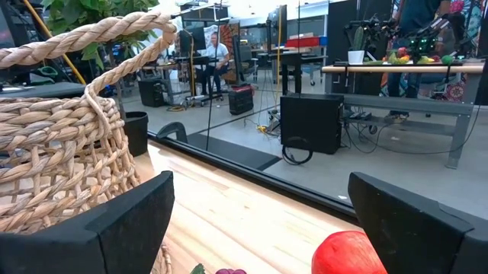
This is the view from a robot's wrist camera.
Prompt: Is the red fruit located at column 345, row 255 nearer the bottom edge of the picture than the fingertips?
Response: yes

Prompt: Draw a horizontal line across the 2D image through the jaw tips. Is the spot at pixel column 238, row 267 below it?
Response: yes

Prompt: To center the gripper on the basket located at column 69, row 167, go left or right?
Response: left

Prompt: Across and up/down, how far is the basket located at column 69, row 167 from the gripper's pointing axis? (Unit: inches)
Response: 5.9 in left, 1.4 in down

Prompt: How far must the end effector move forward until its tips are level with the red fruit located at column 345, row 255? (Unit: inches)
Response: 3.0 in

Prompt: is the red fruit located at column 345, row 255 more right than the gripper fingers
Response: yes

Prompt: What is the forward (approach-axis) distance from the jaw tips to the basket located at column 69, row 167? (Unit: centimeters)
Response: 8.0 cm

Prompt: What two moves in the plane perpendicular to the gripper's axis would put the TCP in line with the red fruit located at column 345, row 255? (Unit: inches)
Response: 3.3 in right, 4.8 in down

